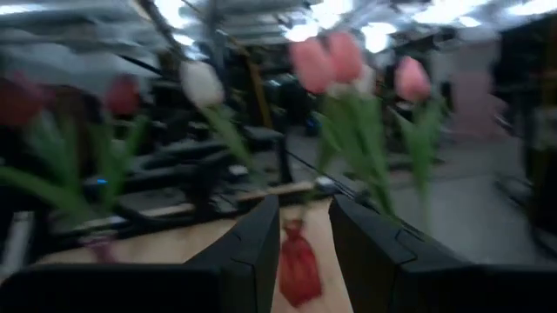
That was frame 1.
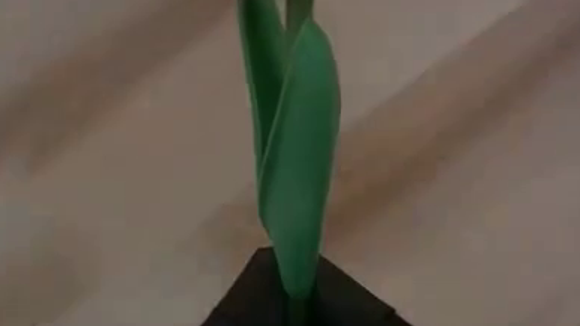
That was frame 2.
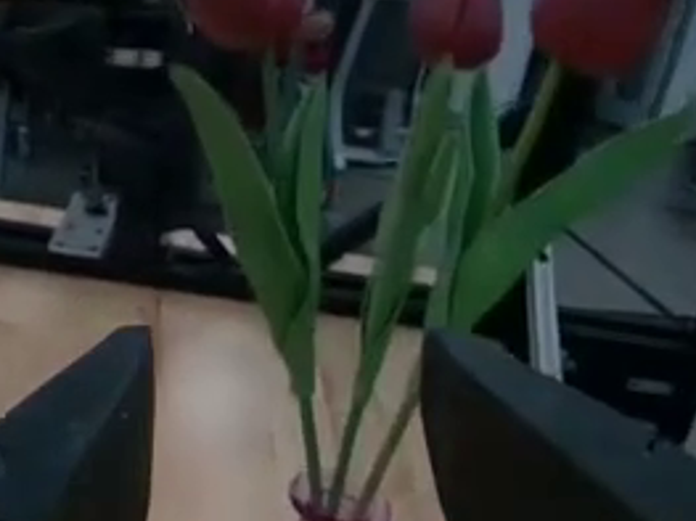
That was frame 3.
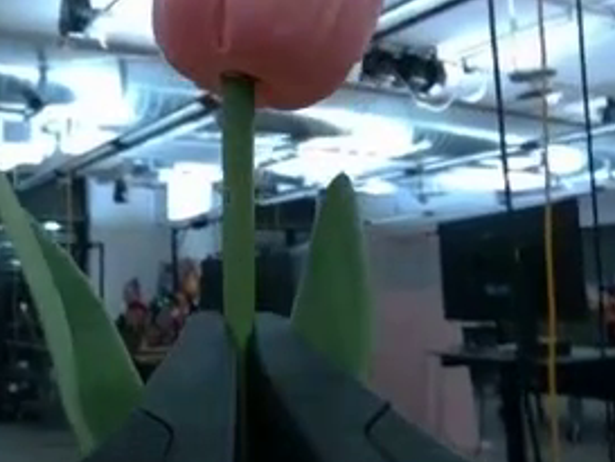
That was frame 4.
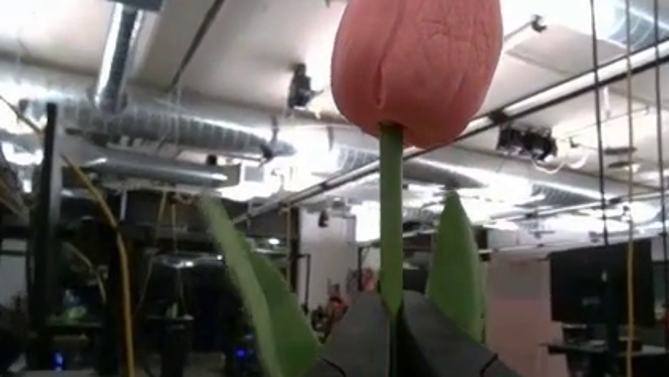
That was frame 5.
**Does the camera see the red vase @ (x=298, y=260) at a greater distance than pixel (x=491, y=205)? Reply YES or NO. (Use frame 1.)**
NO

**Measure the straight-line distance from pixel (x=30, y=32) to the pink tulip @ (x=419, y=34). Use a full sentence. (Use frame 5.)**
A string stretched from pixel (x=30, y=32) to the pink tulip @ (x=419, y=34) would measure 429.1 cm.

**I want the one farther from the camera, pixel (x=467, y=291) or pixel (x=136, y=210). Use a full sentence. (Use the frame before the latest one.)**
Looking at pixel (x=467, y=291) and pixel (x=136, y=210), the one further back is pixel (x=136, y=210).

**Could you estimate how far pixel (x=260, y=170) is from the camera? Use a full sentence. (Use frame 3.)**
The camera sees pixel (x=260, y=170) at a depth of 24.5 cm.

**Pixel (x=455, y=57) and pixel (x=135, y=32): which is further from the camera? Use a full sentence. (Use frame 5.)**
When pixel (x=455, y=57) and pixel (x=135, y=32) are compared by camera distance, the farther is pixel (x=135, y=32).

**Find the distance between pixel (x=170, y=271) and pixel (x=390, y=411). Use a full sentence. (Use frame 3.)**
The vector from pixel (x=170, y=271) to pixel (x=390, y=411) has a length of 25.4 cm.

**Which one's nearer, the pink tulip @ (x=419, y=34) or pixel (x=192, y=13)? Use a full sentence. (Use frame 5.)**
Of the pink tulip @ (x=419, y=34) and pixel (x=192, y=13), the lower depth value goes to the pink tulip @ (x=419, y=34).

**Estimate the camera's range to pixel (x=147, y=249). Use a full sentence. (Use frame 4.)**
The photo places pixel (x=147, y=249) at a depth of 518.4 cm.

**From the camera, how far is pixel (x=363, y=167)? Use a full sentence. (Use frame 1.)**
Relative to the camera, pixel (x=363, y=167) sits at a depth of 25.2 cm.

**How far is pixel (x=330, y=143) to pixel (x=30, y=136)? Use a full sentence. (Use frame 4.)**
The real-world distance between pixel (x=330, y=143) and pixel (x=30, y=136) is approximately 218.5 cm.

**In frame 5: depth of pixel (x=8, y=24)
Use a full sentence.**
Along the camera's viewing axis, pixel (x=8, y=24) is 358.8 cm out.

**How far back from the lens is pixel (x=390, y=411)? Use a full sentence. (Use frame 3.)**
The distance between the lens and pixel (x=390, y=411) is 68.5 cm.

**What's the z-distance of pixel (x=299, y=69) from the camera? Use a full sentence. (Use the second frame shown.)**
Pixel (x=299, y=69) lies at roughly 9.5 cm from the camera.

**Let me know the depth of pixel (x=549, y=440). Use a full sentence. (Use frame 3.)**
The depth of pixel (x=549, y=440) is 7.9 cm.

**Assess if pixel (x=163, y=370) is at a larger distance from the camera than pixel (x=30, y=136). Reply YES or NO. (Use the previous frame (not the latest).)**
NO

